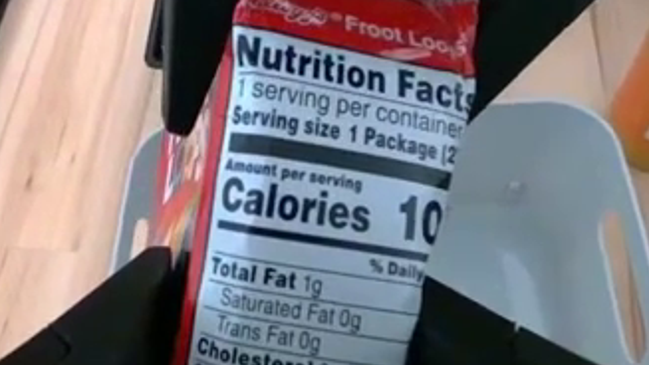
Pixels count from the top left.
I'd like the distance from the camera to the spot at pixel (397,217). It's 8.3 cm away.
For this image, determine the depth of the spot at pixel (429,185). The camera is 8.5 cm from the spot at pixel (429,185).
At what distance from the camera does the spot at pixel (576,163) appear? It's 28.5 cm away.
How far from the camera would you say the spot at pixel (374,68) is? It's about 8.3 cm away.
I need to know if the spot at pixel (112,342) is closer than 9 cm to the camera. Yep.
